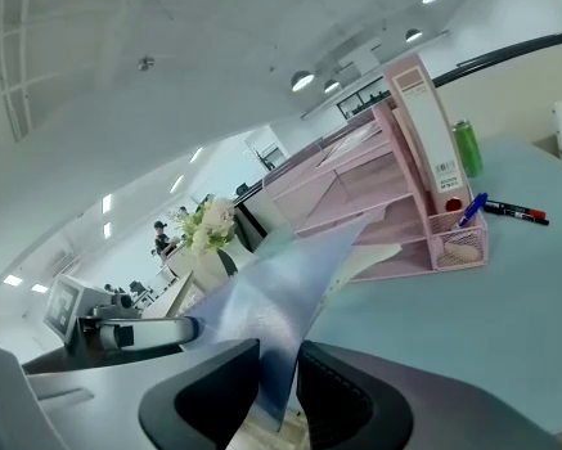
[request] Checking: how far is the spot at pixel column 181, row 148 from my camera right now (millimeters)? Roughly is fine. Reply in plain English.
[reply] Approximately 2783 millimetres.
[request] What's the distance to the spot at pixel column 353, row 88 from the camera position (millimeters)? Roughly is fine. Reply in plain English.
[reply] Its depth is about 5710 millimetres.
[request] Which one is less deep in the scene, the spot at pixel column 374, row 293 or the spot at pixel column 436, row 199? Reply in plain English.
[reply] It's the spot at pixel column 436, row 199.
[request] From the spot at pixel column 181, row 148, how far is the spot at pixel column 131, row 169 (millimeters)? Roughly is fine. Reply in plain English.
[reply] 863 millimetres
